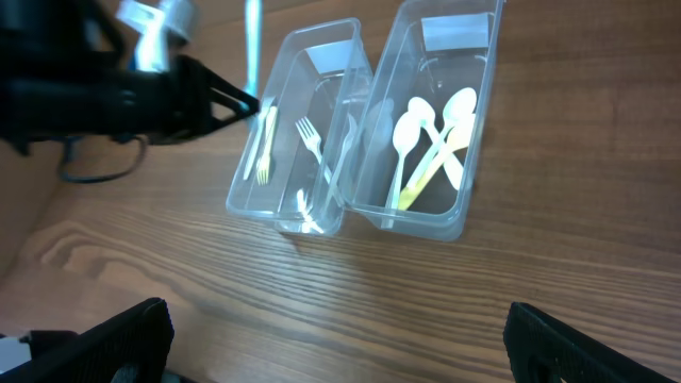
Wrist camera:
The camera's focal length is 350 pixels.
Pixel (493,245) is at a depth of 385 millimetres.
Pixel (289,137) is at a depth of 564 millimetres.
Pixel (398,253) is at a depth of 424 millimetres.
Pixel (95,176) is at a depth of 790 millimetres.
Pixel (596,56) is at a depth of 431 millimetres.
